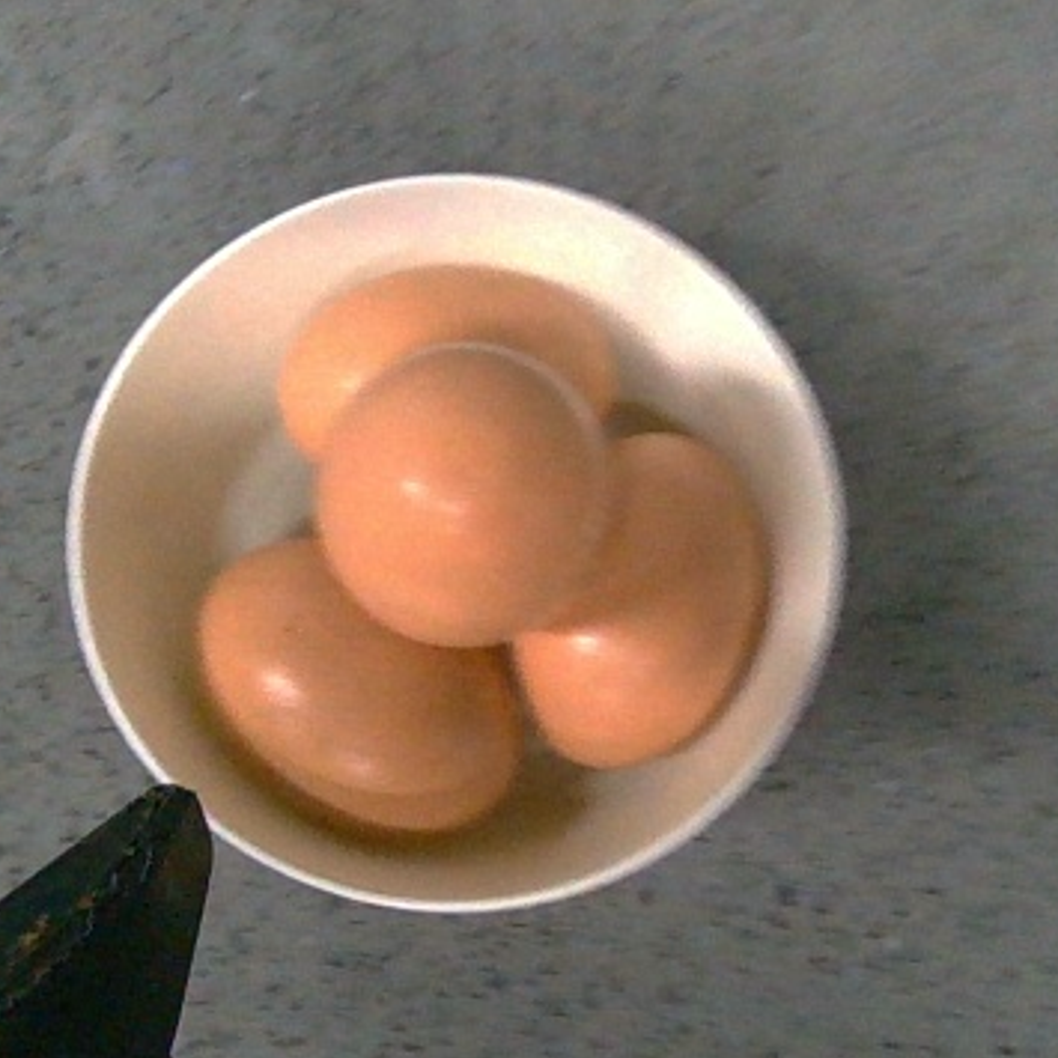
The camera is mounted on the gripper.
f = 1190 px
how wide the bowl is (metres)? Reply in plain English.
Edge to edge, the bowl spans 0.118 m.
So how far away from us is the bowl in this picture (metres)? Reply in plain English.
Along the camera's viewing axis, the bowl is 0.204 m out.
